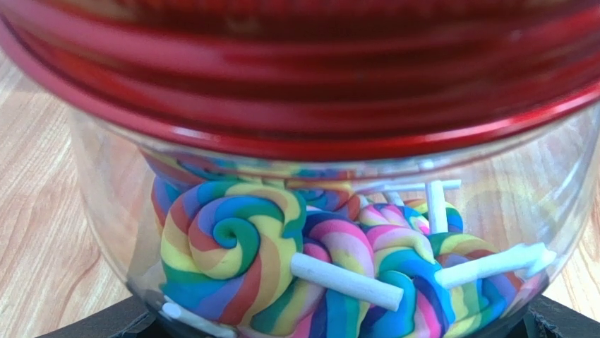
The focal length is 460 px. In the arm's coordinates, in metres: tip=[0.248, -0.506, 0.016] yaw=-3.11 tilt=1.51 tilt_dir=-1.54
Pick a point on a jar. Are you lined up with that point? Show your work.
Jar: at (338, 155)
Where the gripper would land, going straight down: (345, 274)
Gap right in the image ≈ 0.003 m
Gap up in the image ≈ -0.034 m (measured in the arm's xy plane; from this camera angle, the point appears above the landing spot)
Image right, in the arm's axes = (cos(yaw), sin(yaw)) = (cos(-3.11), sin(-3.11)) = (-1.000, -0.032)
Image up, in the arm's axes = (-sin(yaw), cos(yaw)) = (0.032, -1.000)
Move = gap right * image right + gap up * image up = 0.003 * (-1.000, -0.032) + (-0.034) * (0.032, -1.000) = (-0.004, 0.034) m
Target = tip + move = (0.248, -0.506) + (-0.004, 0.034) = (0.244, -0.472) m
Distance to move = sqrt((-0.004)^2 + 0.034^2) = 0.034 m
Lined up (within 0.02 m)? 0.034 >= 0.02, so no
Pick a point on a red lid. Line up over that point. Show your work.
Red lid: at (279, 54)
Where the gripper would land, going straight down: (345, 274)
Gap right in the image ≈ -0.004 m
Gap up in the image ≈ -0.030 m (measured in the arm's xy plane; from this camera angle, the point appears above the landing spot)
Image right, in the arm's axes = (cos(yaw), sin(yaw)) = (cos(-3.11), sin(-3.11)) = (-1.000, -0.032)
Image up, in the arm's axes = (-sin(yaw), cos(yaw)) = (0.032, -1.000)
Move = gap right * image right + gap up * image up = -0.004 * (-1.000, -0.032) + (-0.030) * (0.032, -1.000) = (0.003, 0.030) m
Target = tip + move = (0.248, -0.506) + (0.003, 0.030) = (0.251, -0.476) m
Distance to move = sqrt(0.003^2 + 0.030^2) = 0.030 m
Lined up before moving (within 0.02 m)? 0.030 >= 0.02, so no
